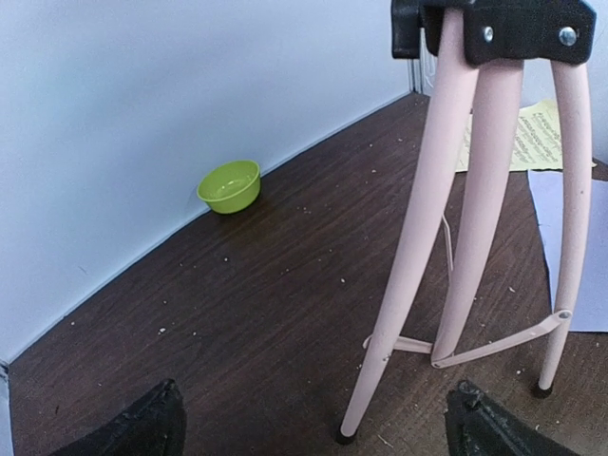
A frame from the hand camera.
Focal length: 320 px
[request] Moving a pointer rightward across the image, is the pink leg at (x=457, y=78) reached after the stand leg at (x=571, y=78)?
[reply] no
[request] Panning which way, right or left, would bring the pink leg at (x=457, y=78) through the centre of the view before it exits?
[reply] right
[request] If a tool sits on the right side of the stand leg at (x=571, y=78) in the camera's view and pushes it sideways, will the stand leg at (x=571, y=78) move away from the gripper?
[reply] no
